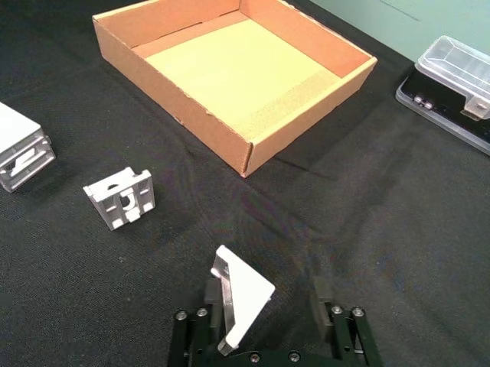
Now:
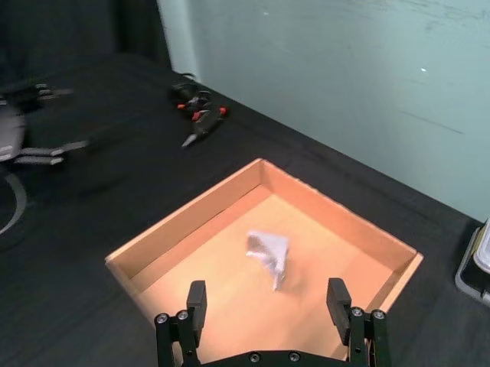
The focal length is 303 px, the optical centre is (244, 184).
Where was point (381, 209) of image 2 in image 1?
hidden
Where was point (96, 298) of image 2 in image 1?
[79, 66]
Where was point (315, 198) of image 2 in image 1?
[292, 15]
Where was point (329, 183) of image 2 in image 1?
hidden
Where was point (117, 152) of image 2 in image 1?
out of view
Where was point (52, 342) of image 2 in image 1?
[38, 89]
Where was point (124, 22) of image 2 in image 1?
out of view
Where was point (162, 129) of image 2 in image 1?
out of view
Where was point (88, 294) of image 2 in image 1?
[70, 62]
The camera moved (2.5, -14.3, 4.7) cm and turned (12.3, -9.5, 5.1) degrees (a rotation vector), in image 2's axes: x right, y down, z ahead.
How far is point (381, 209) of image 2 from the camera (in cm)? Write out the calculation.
Same point in image 1: hidden, so can't triangulate
Depth ≈ 35.9 cm
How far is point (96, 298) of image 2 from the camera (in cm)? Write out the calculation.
Same point in image 1: (79, 66)
Lens distortion: small
Without the rotation = (79, 66) rotated by (-12.3, 9.5, -5.1) degrees = (140, 153)
Disparity in y = 153 - 298 = -145 px
Pixels from centre = 153 - 184 = -31 px
Depth = (focal length * move down - pixels from centre * move ahead) / disparity = (303 * (-14.3) - (-31) * 4.7) / (-145) = (-4332.9 - (-145.7)) / (-145) = -4187.2 / (-145) = 28.9 cm
